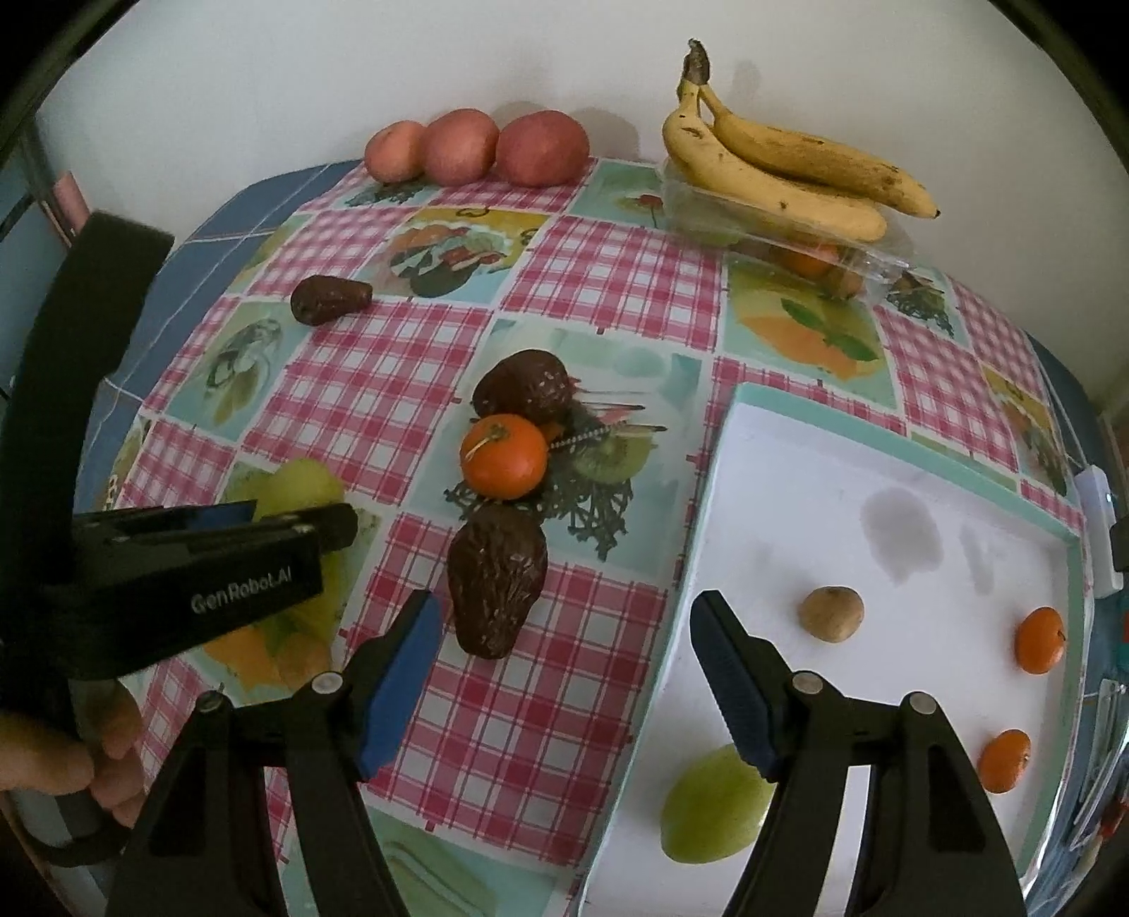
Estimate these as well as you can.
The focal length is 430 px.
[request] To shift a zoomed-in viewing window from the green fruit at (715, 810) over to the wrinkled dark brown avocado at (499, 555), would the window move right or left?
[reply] left
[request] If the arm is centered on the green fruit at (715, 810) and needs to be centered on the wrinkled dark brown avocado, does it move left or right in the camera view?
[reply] left
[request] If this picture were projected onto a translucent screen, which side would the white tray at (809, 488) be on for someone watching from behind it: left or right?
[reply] left
